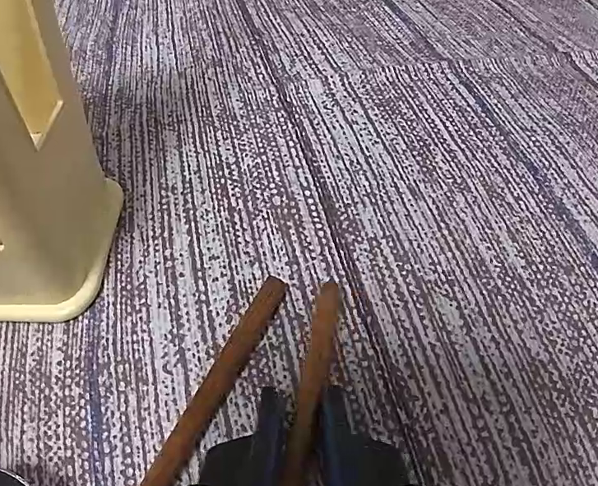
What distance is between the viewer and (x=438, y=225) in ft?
0.54

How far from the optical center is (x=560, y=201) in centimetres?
17.0

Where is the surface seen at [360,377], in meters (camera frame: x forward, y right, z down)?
(0.132, 0.017, 0.036)

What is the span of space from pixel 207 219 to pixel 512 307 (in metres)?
0.10

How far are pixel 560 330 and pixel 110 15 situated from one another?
1.030ft

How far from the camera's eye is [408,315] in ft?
0.47

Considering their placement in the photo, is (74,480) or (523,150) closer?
(74,480)

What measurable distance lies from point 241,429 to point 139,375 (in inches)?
1.34

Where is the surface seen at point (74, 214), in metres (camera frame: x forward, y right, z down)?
(0.143, -0.068, -0.009)

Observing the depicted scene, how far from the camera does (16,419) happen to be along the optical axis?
127 millimetres

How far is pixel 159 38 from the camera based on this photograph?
263 millimetres

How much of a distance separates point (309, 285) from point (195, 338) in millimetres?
38

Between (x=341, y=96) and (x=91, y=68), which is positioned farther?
(x=91, y=68)

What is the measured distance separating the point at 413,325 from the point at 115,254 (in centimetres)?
10.1

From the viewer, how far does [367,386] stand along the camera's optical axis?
0.427ft

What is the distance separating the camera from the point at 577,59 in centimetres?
23.6

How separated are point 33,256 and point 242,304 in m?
0.06

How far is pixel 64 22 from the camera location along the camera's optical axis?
29.9 cm

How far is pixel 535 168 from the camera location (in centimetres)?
18.1

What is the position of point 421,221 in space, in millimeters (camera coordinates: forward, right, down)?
(166, 41, -7)

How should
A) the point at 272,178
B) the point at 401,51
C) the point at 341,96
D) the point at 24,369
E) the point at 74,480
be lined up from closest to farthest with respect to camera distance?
the point at 74,480, the point at 24,369, the point at 272,178, the point at 341,96, the point at 401,51

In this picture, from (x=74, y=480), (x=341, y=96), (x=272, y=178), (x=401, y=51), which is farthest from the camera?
(x=401, y=51)

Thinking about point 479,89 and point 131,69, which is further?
point 131,69
